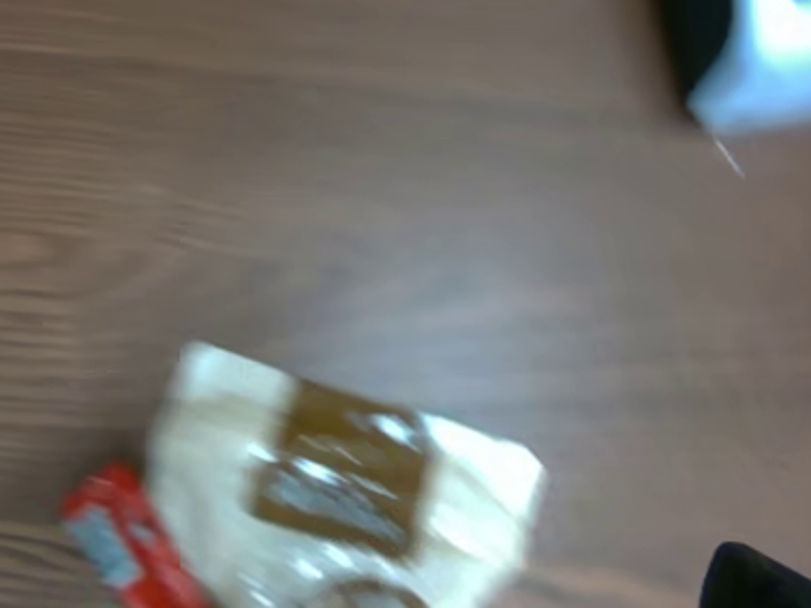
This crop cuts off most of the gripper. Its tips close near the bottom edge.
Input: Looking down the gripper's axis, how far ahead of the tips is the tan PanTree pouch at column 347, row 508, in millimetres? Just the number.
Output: 144
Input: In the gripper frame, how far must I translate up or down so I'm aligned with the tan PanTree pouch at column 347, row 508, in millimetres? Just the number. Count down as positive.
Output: 107
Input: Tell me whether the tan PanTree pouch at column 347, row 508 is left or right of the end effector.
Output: right
